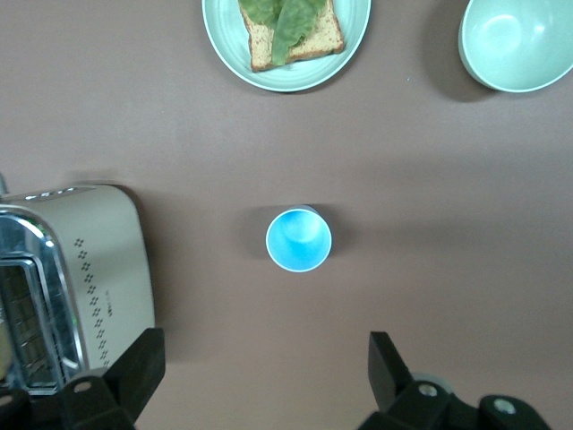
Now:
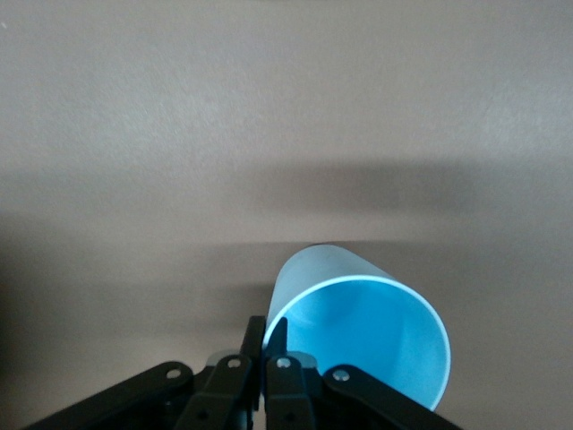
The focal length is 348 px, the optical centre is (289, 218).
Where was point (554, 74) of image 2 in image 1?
[398, 122]
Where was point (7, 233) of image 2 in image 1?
[160, 200]
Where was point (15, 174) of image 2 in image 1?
[165, 173]
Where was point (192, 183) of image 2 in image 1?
[242, 175]
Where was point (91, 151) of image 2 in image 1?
[198, 162]
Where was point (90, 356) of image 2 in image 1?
[196, 256]
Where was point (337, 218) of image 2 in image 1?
[306, 188]
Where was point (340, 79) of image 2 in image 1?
[305, 127]
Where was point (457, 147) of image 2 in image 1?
[358, 155]
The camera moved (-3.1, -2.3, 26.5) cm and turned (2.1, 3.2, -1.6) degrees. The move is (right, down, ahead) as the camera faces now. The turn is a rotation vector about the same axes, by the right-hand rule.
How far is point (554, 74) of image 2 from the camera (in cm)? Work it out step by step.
Match in image 1: (398, 122)
Lens distortion: small
Without the rotation = (398, 122) rotated by (-2.1, -3.2, 1.6) degrees = (378, 140)
Shift in x = 378 - 554 = -176 px
Pixels from centre = 378 - 289 = 89 px
Depth = (focal length × move right - pixels from centre × move ahead) / shift = (348 × (-3.1) - 89 × 26.5) / (-176) = (-1078.8 - 2358.5) / (-176) = -3437.3 / (-176) = 19.5 cm
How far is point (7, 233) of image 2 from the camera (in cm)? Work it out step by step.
Match in image 1: (160, 200)
Lens distortion: small
Without the rotation = (160, 200) rotated by (-2.1, -3.2, 1.6) degrees = (138, 209)
Shift in x = 138 - 7 = 131 px
Pixels from centre = 138 - 289 = -151 px
Depth = (focal length × move right - pixels from centre × move ahead) / shift = (348 × (-3.1) - (-151) × 26.5) / 131 = (-1078.8 - (-4001.5)) / 131 = 2922.7 / 131 = 22.3 cm
